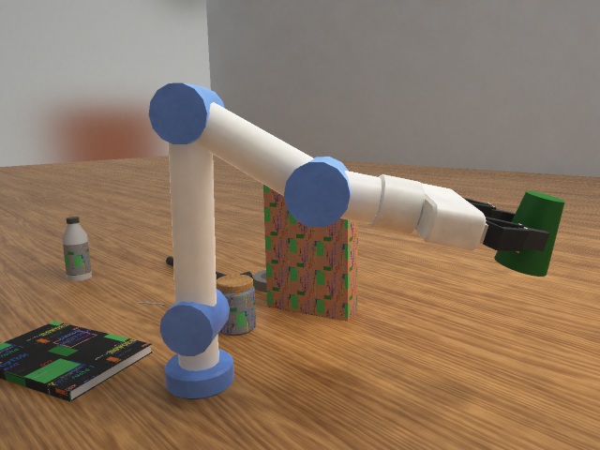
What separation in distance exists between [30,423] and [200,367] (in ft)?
0.76

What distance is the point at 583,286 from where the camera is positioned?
3.758 ft

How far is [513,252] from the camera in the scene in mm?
627

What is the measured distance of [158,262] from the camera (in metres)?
1.40

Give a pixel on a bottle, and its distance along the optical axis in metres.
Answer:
(76,251), 1.238 metres

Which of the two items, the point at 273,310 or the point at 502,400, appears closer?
the point at 502,400

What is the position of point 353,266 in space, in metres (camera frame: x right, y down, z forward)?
(0.107, 0.083, 0.978)

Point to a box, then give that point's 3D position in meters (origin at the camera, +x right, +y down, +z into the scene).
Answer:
(309, 262), at (0.020, 0.076, 0.984)

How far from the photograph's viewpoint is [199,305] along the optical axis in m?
0.69

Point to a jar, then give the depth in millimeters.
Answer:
(238, 304), 898 millimeters

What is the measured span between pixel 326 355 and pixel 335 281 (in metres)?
0.17

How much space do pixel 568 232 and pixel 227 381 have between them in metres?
1.40

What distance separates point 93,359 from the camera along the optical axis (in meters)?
0.80

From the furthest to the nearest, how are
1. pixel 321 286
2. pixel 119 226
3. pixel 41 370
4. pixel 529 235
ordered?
pixel 119 226
pixel 321 286
pixel 41 370
pixel 529 235

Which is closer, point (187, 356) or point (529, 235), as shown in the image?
point (529, 235)

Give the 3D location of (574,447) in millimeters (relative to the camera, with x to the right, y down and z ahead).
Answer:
(329, 267, 590)

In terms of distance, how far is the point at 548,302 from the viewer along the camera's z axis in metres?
1.05

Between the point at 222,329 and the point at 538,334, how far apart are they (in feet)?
1.90

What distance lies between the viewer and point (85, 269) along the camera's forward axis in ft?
4.13

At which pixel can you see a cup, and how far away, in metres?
[538, 218], 0.609 metres

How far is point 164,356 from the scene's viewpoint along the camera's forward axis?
2.752 feet
